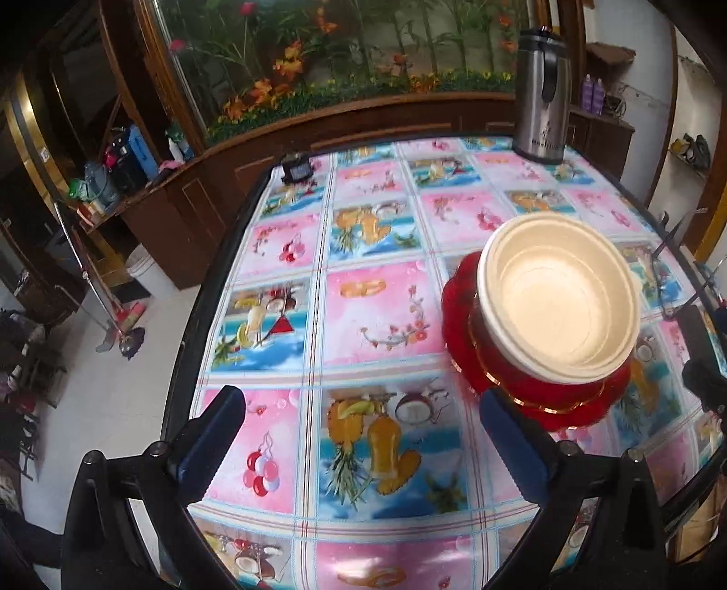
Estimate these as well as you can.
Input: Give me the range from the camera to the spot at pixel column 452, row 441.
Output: 8.3 inches
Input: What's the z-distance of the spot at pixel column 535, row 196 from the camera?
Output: 15.3 inches
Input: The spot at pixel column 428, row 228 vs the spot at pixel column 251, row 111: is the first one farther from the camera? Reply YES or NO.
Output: NO
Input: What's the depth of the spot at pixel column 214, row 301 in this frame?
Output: 14.6 inches
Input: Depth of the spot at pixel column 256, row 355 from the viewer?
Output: 11.9 inches
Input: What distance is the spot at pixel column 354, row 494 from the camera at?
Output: 7.7 inches
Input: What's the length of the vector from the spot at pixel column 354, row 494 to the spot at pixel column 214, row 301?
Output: 12.6 inches
